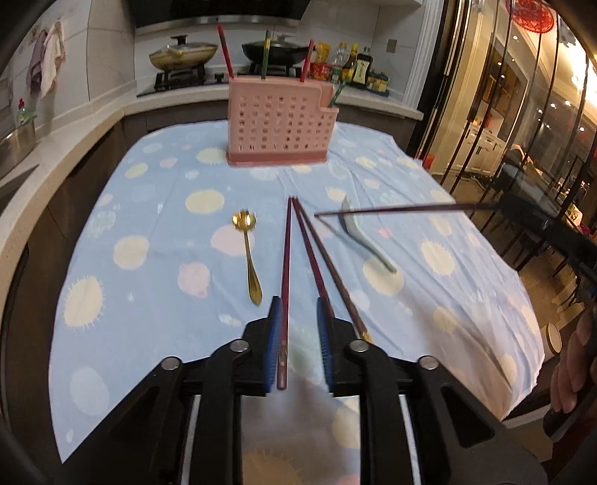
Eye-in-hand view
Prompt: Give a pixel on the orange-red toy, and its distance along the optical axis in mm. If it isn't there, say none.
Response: none

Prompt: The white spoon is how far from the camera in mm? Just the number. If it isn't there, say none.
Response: 273

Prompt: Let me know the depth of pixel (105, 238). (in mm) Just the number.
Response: 213

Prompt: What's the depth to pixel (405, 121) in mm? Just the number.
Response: 946

